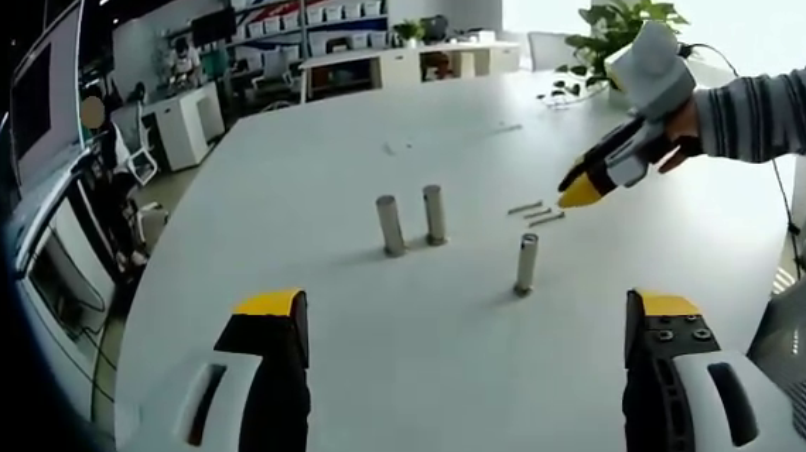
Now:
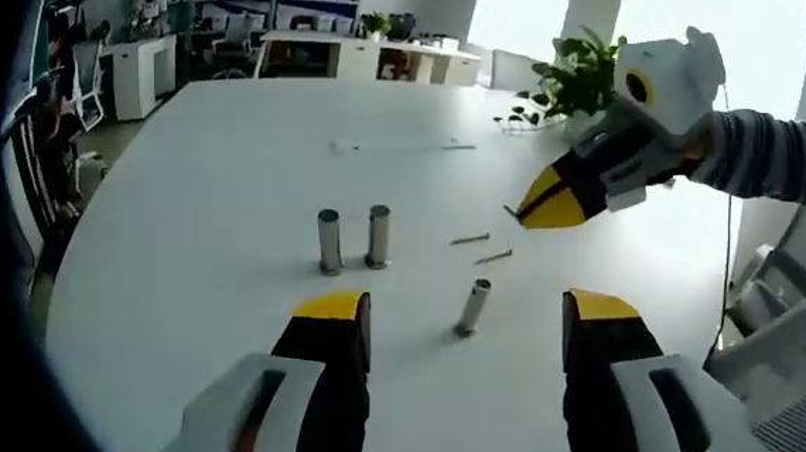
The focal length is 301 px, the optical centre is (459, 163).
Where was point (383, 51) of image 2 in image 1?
[423, 56]
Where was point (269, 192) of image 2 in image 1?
[332, 197]
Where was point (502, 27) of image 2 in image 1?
[534, 8]
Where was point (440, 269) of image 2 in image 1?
[497, 238]
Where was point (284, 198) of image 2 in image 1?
[347, 199]
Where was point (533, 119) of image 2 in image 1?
[575, 90]
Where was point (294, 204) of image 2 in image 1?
[357, 202]
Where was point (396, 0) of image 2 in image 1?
[424, 4]
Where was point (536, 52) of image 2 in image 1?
[570, 27]
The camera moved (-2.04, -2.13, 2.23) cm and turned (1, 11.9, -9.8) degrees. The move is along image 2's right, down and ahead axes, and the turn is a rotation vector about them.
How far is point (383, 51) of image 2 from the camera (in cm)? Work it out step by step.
In image 1: (423, 56)
Lens distortion: too large to triangulate
Depth ≈ 388.4 cm
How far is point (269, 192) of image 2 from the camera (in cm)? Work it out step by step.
In image 1: (332, 197)
Lens distortion: too large to triangulate
Depth ≈ 33.5 cm
